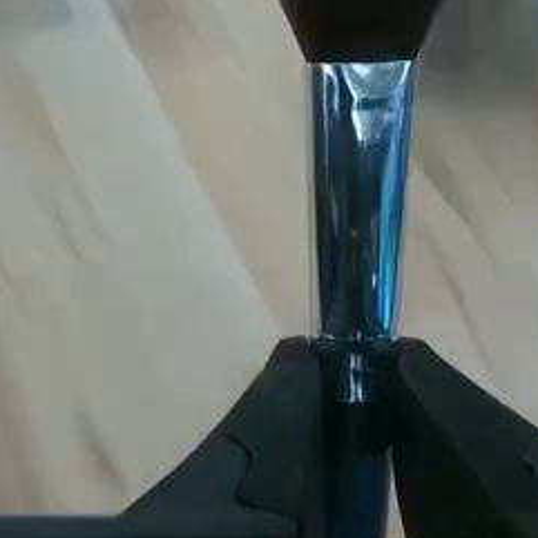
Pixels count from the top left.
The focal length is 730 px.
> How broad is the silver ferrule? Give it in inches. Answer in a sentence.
The silver ferrule is approximately 0.4 inches in width.
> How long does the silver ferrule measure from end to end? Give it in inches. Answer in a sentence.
The maximum extent of the silver ferrule is roughly 1.4 inches.
